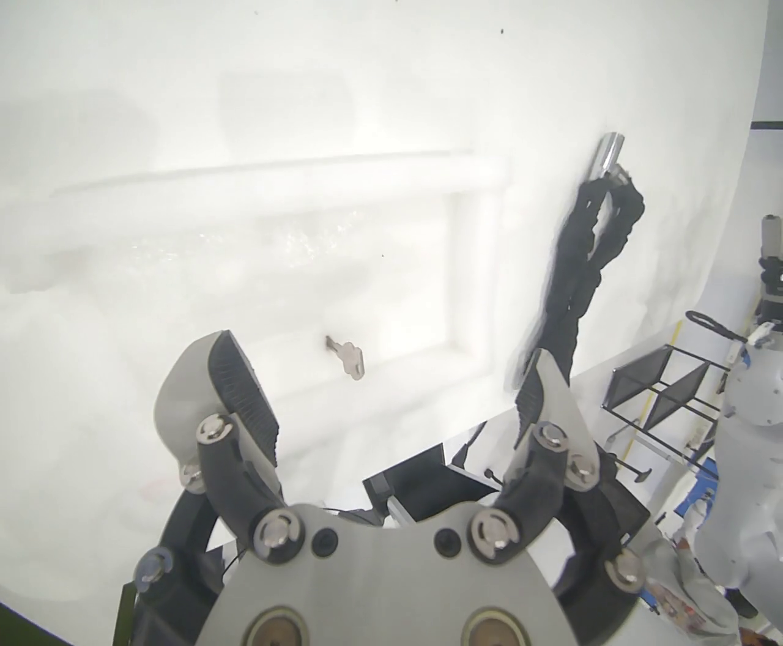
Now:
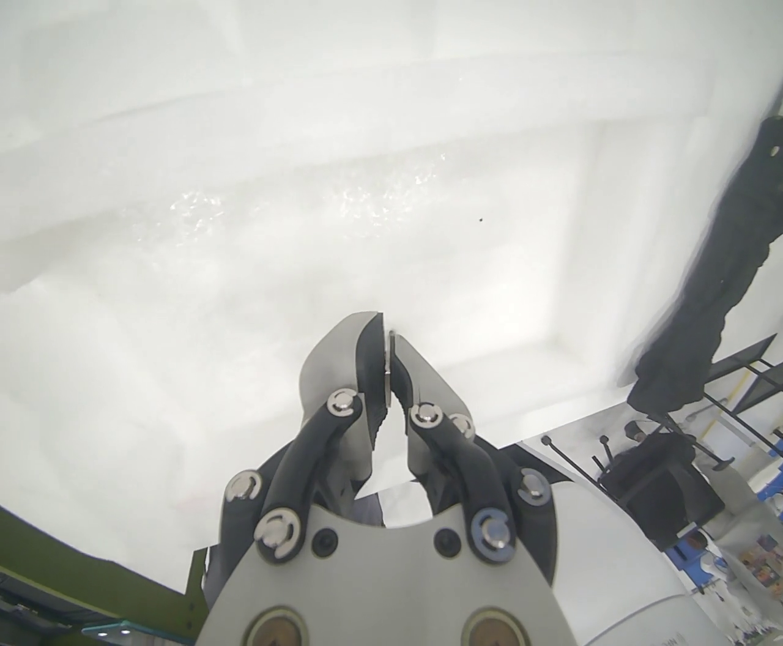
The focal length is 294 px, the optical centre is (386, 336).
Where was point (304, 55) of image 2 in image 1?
[251, 145]
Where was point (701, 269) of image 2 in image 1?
[552, 291]
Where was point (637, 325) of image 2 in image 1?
[514, 335]
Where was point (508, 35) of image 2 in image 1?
[385, 139]
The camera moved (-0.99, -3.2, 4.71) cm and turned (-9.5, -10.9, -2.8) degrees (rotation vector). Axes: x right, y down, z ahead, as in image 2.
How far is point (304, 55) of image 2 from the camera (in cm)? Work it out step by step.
Same point in image 1: (251, 145)
Lens distortion: too large to triangulate
Depth ≈ 9.7 cm
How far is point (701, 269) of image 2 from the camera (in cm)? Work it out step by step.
Same point in image 1: (552, 291)
Lens distortion: too large to triangulate
Depth ≈ 20.2 cm
